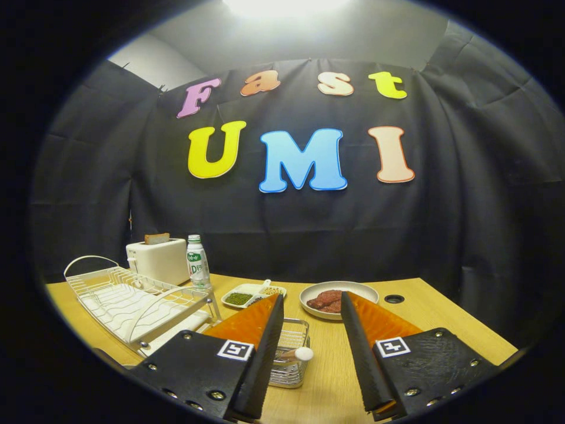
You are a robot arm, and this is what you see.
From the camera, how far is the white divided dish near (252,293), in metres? 0.494 m
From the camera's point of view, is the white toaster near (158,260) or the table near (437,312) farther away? The white toaster
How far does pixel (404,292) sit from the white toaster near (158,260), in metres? 0.708 m
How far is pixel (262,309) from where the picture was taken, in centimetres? 11.6 cm
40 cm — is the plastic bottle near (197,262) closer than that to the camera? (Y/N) N
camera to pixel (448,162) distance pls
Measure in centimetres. 56.1 cm
